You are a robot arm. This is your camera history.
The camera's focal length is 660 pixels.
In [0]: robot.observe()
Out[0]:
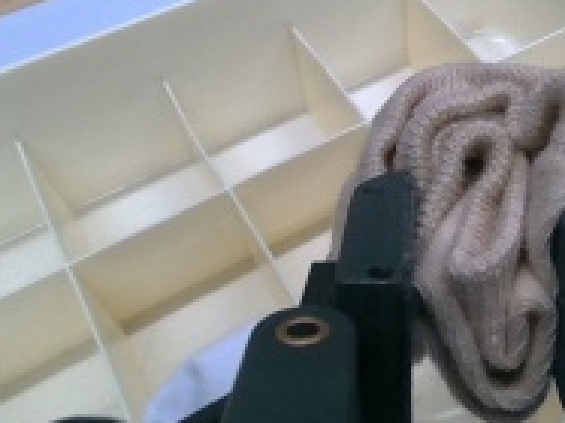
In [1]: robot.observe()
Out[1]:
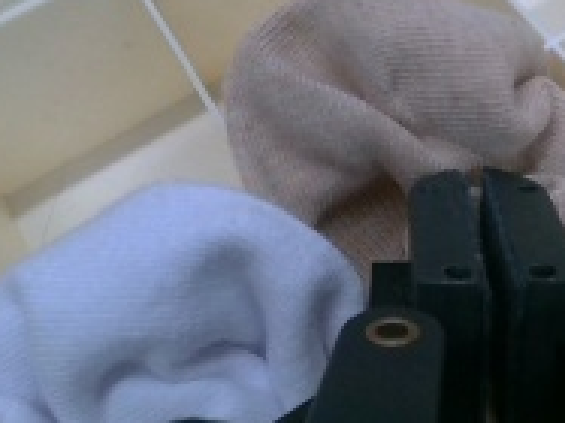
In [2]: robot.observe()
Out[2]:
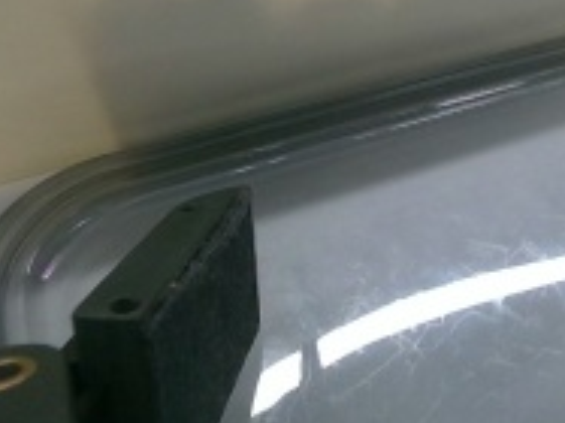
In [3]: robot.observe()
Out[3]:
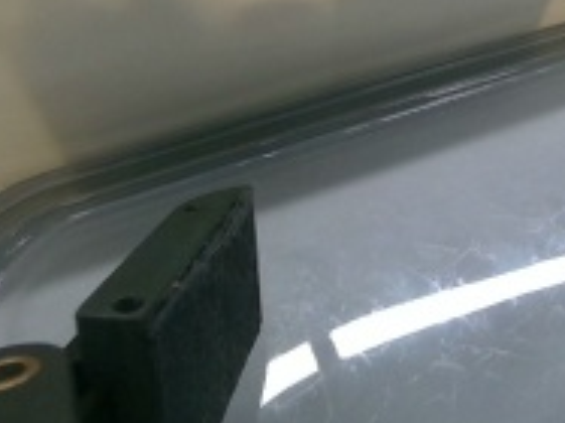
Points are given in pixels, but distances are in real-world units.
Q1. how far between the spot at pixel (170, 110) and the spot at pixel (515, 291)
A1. about 3.1 in

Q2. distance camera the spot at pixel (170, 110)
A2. about 5.4 in

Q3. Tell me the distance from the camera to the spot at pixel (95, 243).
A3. about 5.4 in

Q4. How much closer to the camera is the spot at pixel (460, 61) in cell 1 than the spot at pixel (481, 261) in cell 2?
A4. 1.3 in

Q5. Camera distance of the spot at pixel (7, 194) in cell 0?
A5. about 10.9 in

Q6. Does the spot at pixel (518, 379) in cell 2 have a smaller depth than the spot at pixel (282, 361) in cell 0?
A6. no

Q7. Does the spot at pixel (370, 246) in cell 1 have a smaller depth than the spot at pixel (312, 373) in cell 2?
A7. yes

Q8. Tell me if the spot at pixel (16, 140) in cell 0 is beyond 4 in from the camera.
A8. yes

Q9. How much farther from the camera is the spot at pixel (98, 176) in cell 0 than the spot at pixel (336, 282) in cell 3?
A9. 6.4 in

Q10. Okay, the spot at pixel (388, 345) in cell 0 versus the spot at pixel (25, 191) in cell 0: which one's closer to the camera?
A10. the spot at pixel (388, 345) in cell 0

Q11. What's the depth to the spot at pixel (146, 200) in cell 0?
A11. about 11.7 in

